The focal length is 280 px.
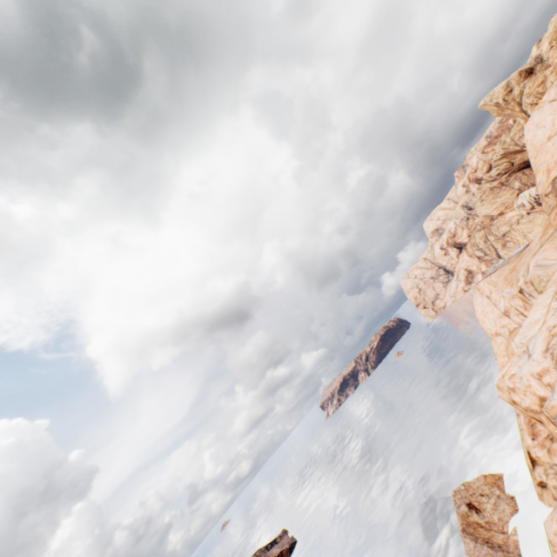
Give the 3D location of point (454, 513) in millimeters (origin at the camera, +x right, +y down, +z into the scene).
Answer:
(26143, 34793, 41312)

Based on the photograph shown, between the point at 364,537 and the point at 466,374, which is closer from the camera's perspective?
the point at 364,537

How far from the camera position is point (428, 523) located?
44281 mm

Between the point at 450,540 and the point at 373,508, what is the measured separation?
27.8 meters

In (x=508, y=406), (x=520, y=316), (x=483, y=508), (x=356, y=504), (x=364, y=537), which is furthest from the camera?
(x=356, y=504)

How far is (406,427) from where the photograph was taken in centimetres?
7919

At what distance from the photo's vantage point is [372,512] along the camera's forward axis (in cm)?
6122

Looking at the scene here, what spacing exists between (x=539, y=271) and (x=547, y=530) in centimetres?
2156

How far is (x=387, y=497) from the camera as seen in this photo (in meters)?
60.2

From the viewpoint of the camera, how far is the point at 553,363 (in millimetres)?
11781

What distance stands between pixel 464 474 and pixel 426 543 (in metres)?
11.8

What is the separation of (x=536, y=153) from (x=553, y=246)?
11.2 m

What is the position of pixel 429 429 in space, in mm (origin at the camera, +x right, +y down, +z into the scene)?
(36225, 36225, 66812)

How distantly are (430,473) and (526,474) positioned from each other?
70.9ft

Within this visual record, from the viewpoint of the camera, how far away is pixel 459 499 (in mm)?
40219

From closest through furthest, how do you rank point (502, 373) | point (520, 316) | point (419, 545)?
point (502, 373)
point (520, 316)
point (419, 545)

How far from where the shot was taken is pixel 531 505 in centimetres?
3253

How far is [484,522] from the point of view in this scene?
1377 inches

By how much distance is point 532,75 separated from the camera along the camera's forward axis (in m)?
78.9

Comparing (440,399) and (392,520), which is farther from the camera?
(440,399)

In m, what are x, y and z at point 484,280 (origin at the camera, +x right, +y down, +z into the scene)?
(26.35, 0.28, 35.66)

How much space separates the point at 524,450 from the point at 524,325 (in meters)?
23.7

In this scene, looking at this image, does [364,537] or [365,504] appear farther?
[365,504]
